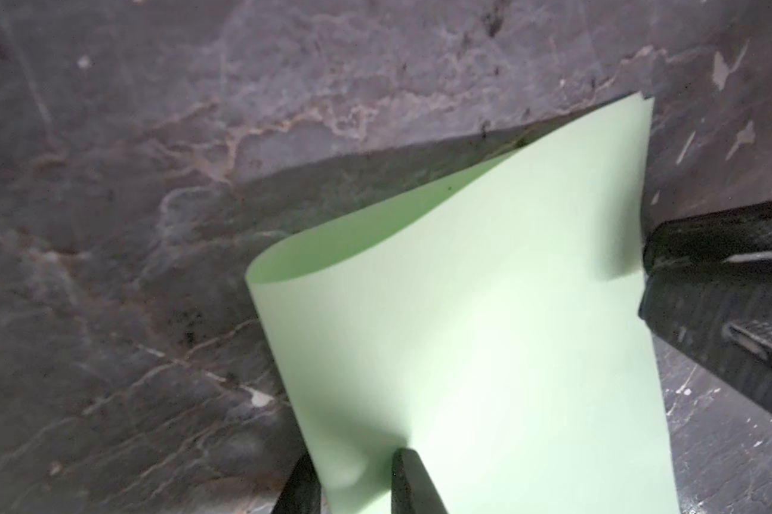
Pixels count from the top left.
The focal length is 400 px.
Which way is the green sheet at (459, 336), left or right of the gripper jaws? Answer in a sentence. For the green sheet at (459, 336), it's right.
Along the approach vector, what's the offset from the TCP to the green sheet at (459, 336)? (Unit: inches) Tell me briefly. Something like 0.5in.
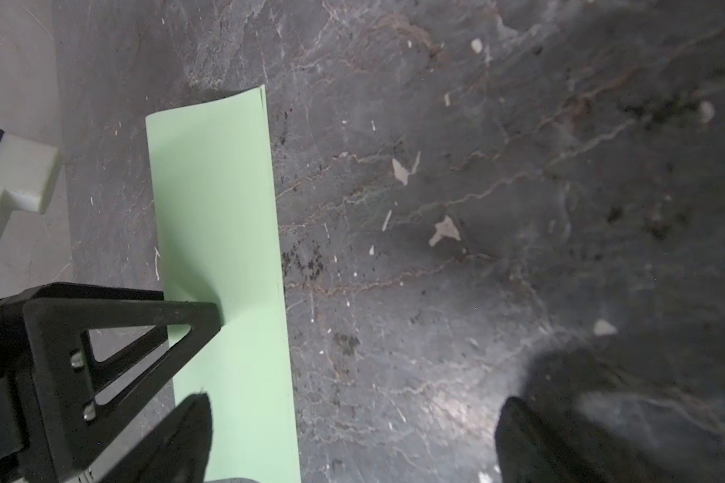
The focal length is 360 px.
Which way is the green sheet at (208, 143), left or right of the gripper jaws? Answer in a sentence. For the green sheet at (208, 143), it's left.
Along the approach vector, what's the offset from the TCP to the green sheet at (208, 143)? (Unit: inches) Tell me briefly. Something like 5.1in.
